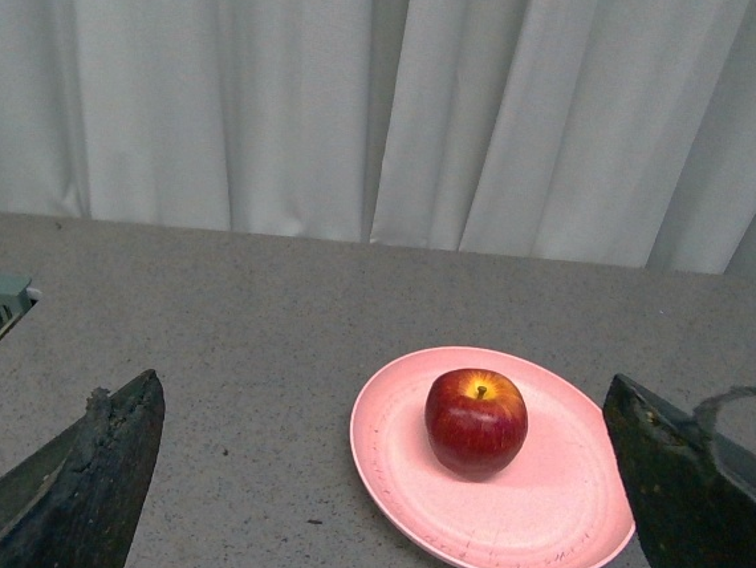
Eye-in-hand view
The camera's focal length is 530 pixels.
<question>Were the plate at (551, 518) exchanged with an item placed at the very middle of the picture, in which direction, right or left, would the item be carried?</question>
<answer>Right.</answer>
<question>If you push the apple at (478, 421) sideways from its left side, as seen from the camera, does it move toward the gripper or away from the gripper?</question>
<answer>Away from the gripper.</answer>
